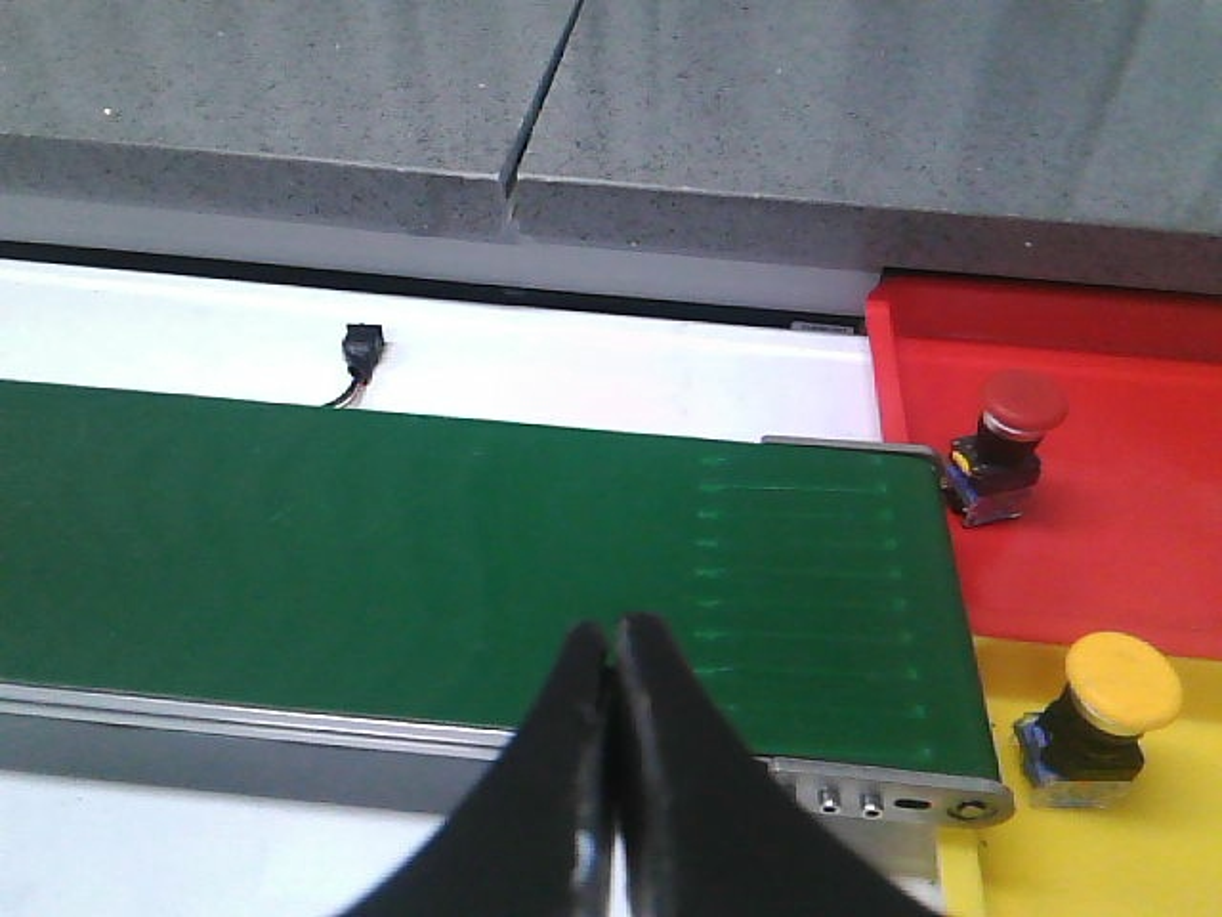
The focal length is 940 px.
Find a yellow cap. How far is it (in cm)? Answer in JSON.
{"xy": [1127, 688], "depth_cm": 33.0}
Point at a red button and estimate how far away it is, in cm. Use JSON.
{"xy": [1024, 400], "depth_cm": 43.1}
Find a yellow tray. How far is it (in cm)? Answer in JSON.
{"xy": [1138, 858], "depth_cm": 36.3}
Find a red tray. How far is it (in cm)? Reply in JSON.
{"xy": [1114, 549], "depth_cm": 46.7}
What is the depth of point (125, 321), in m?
0.58
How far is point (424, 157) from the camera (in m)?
0.54
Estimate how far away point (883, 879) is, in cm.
6.4
